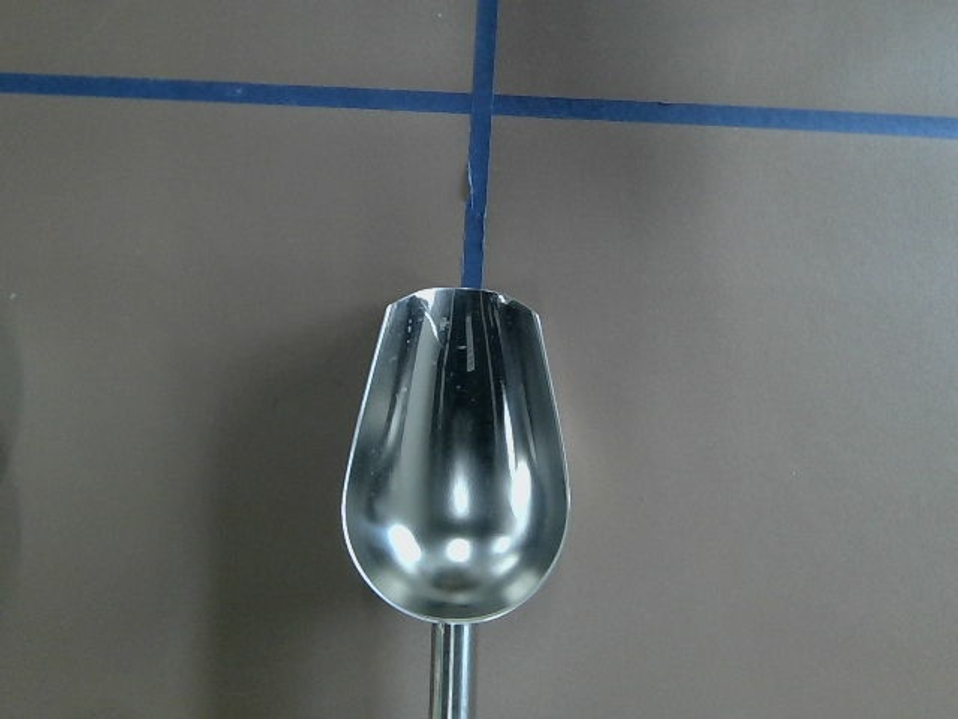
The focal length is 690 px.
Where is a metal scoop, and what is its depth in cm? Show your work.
Position in the image: (457, 486)
Edge pixels: (343, 504), (568, 504)
Span in the image = 568 - 343 = 225 px
True span ≈ 9.9 cm
Distance = focal length × true span / span in the image = 690 × 9.9 / 225 = 30.4 cm
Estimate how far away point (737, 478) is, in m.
0.334
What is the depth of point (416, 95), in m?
0.335
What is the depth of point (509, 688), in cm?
33.5
